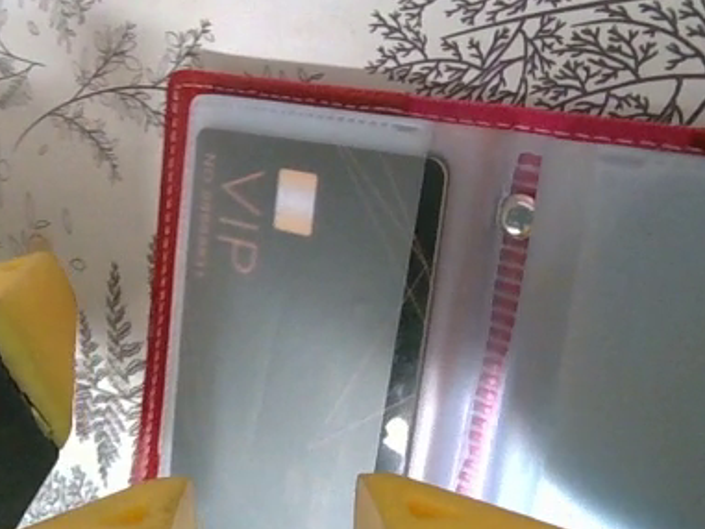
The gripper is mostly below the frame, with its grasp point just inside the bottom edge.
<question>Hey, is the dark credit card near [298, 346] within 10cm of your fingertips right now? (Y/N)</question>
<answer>Y</answer>
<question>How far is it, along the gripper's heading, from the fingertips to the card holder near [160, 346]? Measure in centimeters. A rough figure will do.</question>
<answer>7</answer>
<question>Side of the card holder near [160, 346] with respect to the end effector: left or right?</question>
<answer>left</answer>
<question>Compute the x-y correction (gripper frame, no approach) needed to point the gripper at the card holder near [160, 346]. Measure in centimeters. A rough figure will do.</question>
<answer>left: 2, down: 2</answer>
